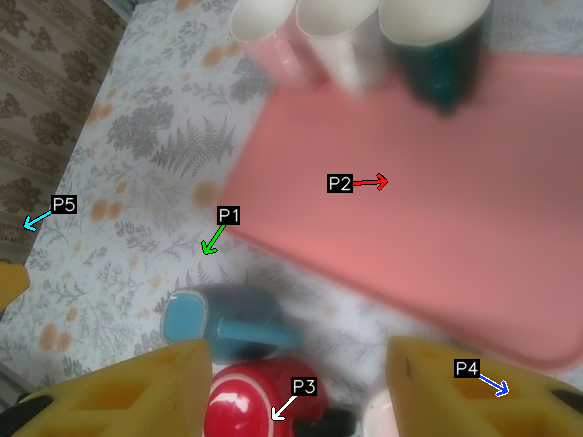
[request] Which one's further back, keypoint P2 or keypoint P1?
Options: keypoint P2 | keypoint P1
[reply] keypoint P1
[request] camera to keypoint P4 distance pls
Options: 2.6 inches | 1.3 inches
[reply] 2.6 inches
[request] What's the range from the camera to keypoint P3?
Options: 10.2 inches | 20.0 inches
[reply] 10.2 inches
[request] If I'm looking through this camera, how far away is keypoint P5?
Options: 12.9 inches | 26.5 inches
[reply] 26.5 inches
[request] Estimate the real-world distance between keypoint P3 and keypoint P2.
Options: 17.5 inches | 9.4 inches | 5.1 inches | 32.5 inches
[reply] 9.4 inches
